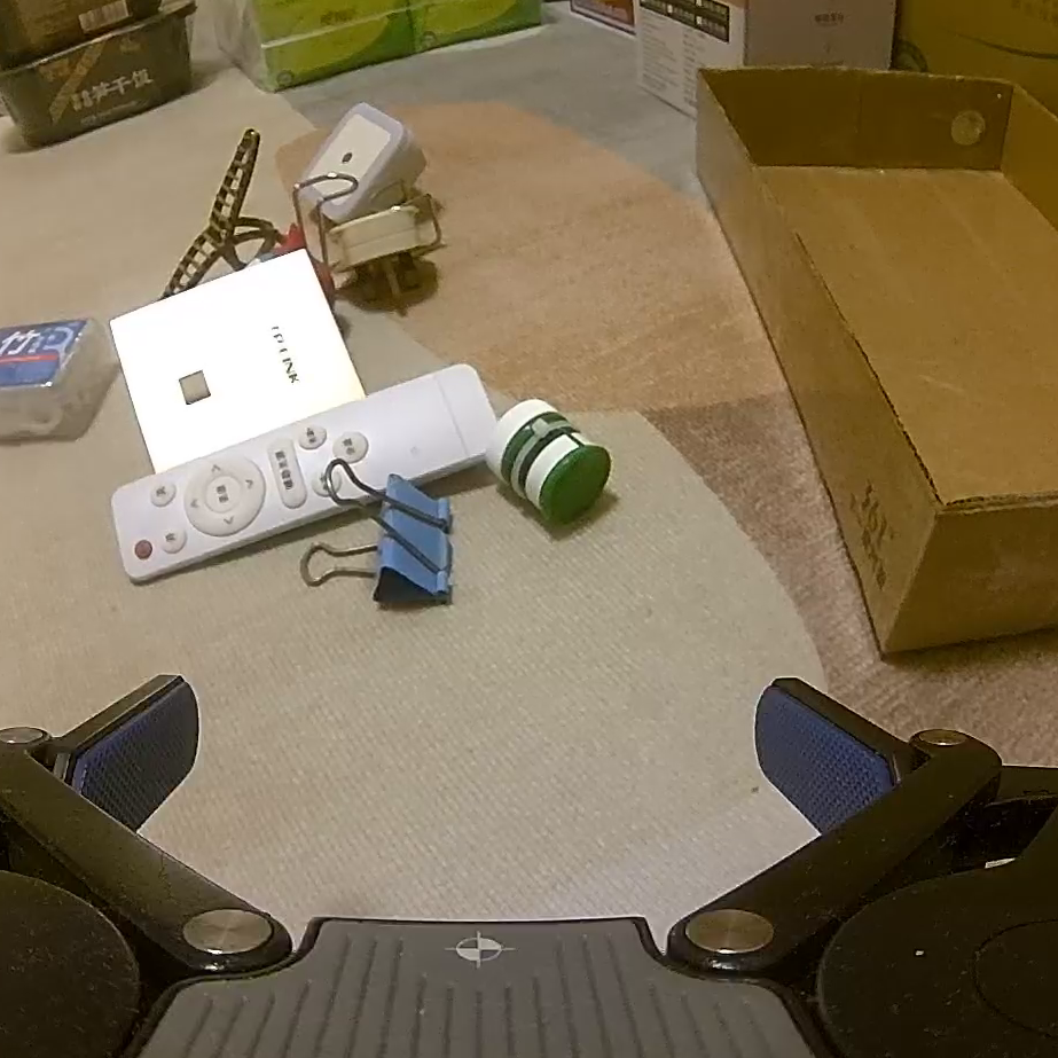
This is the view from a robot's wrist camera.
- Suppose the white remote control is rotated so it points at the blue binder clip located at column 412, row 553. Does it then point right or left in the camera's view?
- right
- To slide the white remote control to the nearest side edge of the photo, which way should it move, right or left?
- left
